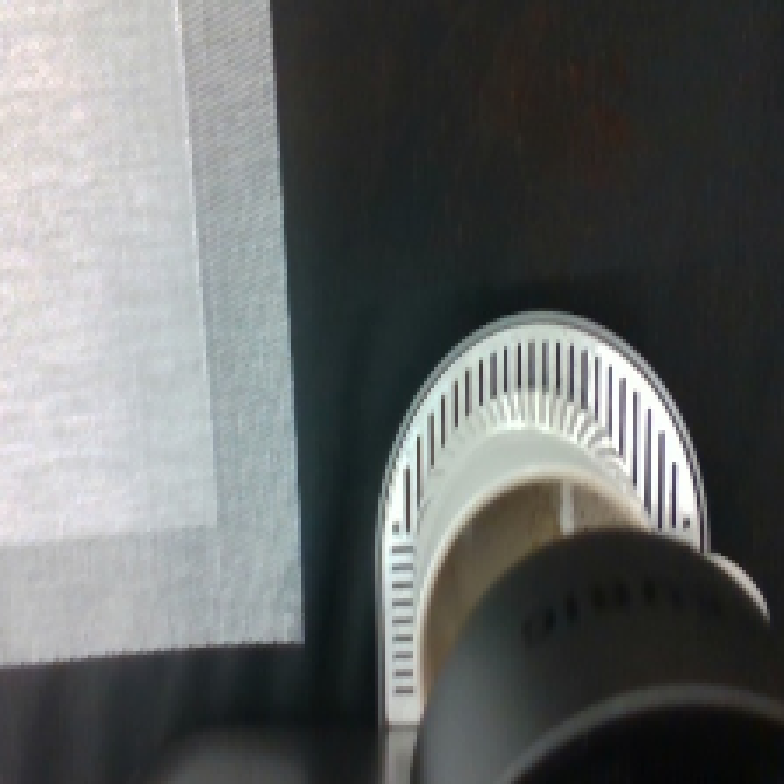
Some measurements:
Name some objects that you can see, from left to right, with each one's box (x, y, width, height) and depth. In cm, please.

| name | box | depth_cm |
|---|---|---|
| white cloth | [0, 0, 301, 665] | 42.6 |
| white cup | [413, 427, 238, 273] | 30.4 |

